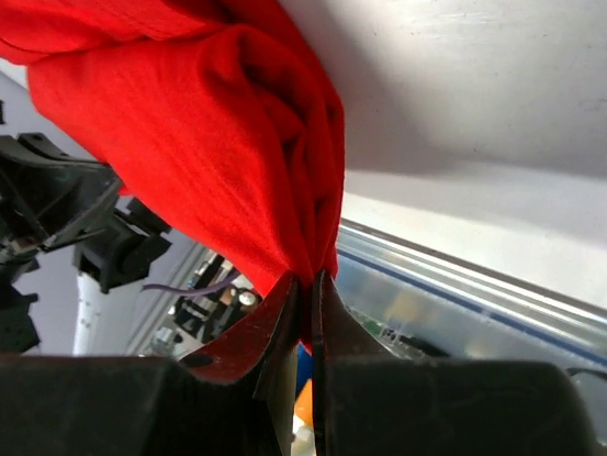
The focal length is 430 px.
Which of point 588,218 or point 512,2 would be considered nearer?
point 512,2

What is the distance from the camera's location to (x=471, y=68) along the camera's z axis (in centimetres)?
9.0

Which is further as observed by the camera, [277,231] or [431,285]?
[431,285]

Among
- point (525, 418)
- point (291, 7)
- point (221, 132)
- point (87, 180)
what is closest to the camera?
point (525, 418)

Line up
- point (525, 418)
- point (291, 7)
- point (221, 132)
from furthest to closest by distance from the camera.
point (221, 132)
point (291, 7)
point (525, 418)

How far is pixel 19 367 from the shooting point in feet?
0.112

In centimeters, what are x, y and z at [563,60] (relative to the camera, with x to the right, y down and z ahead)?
(4.7, -3.0, 7.5)

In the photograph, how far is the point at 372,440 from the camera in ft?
0.097

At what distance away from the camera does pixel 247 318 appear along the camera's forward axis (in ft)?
0.328

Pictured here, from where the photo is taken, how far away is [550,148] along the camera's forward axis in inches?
3.88

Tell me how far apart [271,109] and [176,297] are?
2.819 ft

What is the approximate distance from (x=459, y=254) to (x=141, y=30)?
0.533ft

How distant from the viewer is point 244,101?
0.404ft

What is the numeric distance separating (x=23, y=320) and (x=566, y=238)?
0.483 metres

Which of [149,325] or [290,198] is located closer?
[290,198]

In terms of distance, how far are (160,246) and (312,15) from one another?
18.88 inches

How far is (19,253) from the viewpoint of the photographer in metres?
0.378

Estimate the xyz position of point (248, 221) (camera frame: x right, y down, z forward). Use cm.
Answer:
(-1.8, -0.2, 14.6)

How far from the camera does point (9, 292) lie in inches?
16.83

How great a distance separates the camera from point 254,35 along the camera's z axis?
0.113 metres

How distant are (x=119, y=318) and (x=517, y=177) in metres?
0.549

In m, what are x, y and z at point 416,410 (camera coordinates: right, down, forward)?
(0.008, 0.013, 0.031)

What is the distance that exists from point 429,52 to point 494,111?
21 millimetres
